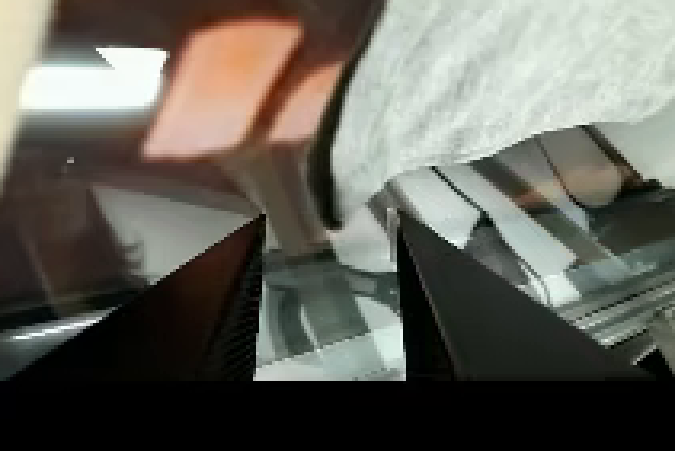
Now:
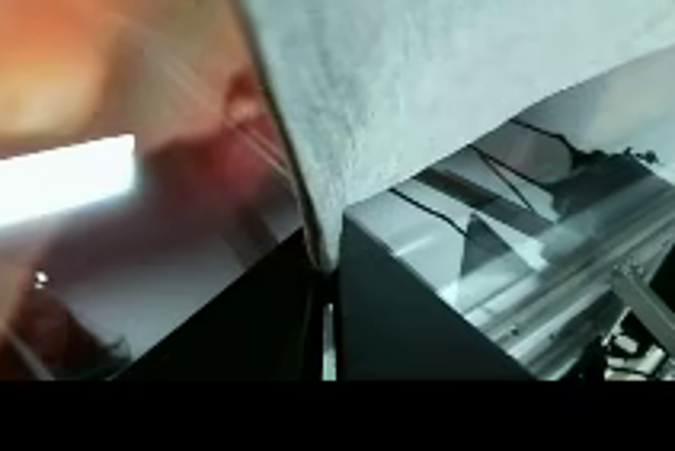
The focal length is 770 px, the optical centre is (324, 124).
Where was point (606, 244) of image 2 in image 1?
[651, 281]
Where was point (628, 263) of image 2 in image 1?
[673, 307]
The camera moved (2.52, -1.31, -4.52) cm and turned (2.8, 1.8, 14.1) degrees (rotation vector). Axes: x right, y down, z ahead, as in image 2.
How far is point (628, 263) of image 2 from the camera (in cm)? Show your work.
Same point in image 1: (673, 307)
Lens distortion: small
Without the rotation = (673, 307) rotated by (-2.8, -1.8, -14.1) degrees = (686, 256)
Parallax in x = 686 − 628 = 58 px
Pixels from centre = 686 − 324 = 362 px
Depth = (focal length × move right − pixels from centre × move ahead) ÷ parallax = (770 × 2.52 − 362 × (-4.52)) ÷ 58 = (1940.4 − (-1636.24)) ÷ 58 = 3576.64 ÷ 58 = 61.7 cm
